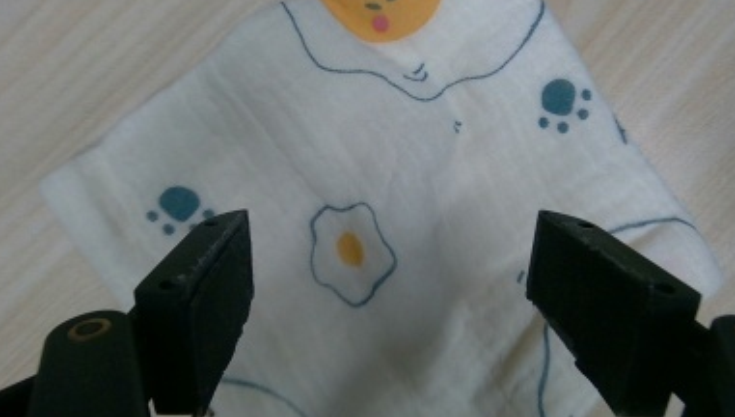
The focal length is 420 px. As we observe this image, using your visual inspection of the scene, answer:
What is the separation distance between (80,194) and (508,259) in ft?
0.45

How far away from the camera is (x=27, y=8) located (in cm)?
12.7

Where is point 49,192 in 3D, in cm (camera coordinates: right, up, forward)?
(-10.1, 0.5, 12.9)

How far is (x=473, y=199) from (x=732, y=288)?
0.09 metres

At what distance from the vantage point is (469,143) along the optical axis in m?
0.14

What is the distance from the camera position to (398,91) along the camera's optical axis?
0.436 ft

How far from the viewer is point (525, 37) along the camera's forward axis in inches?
5.27

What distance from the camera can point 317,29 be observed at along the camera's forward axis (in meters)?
0.13

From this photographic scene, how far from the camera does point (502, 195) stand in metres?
0.14

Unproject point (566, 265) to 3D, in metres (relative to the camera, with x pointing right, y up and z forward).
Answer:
(0.041, -0.012, 0.088)

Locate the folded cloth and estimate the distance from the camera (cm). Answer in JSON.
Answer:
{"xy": [381, 230], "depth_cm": 13.4}

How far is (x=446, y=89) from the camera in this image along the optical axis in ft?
0.44

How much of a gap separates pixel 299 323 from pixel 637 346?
93 mm

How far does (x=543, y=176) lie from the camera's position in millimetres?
136

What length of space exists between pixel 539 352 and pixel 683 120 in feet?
0.29
